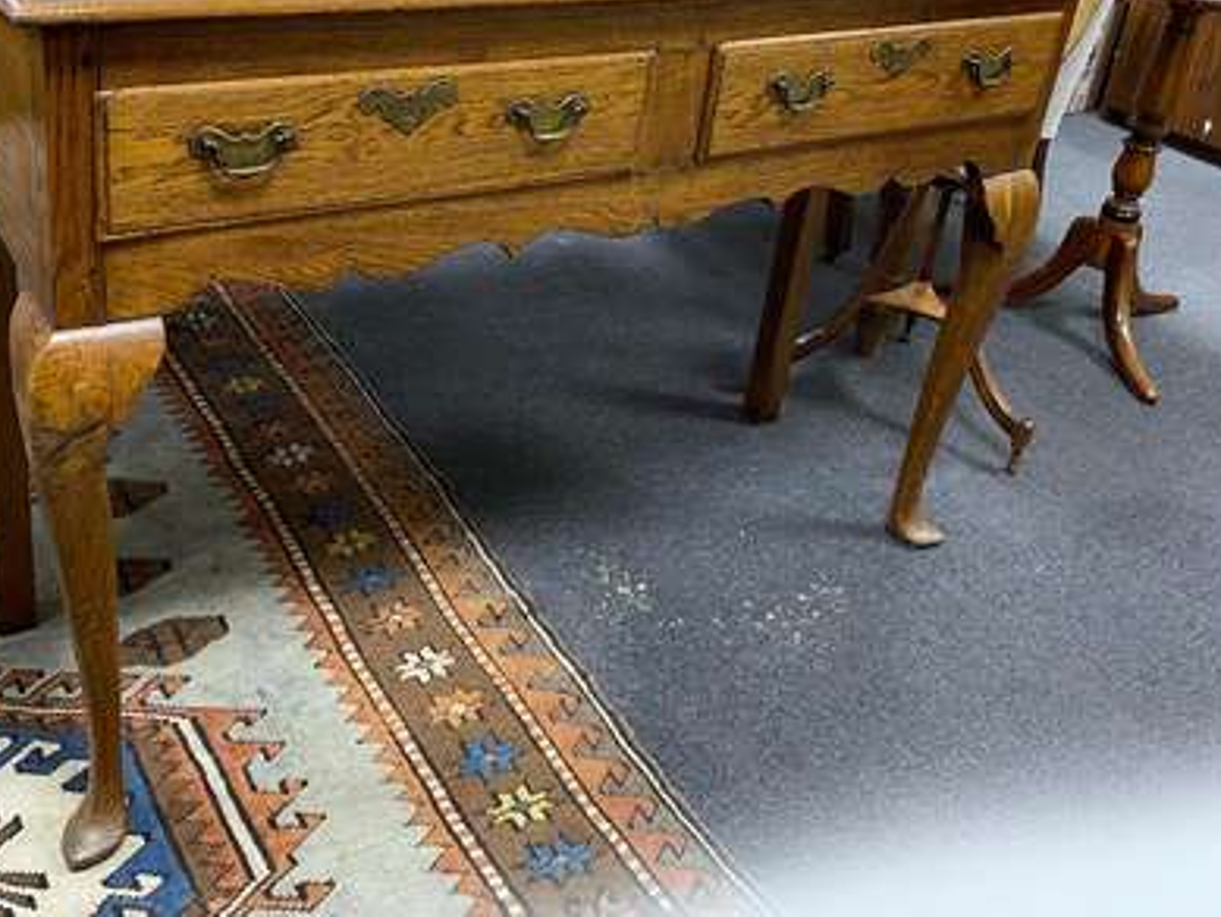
The longest visible dimension of the drawer located at (365, 136) is 0.53 metres.
The estimated distance from the drawer located at (365, 136) to the table side panel located at (525, 215) is 0.24 metres.
The photo places the drawer located at (365, 136) at a depth of 2.14 metres.
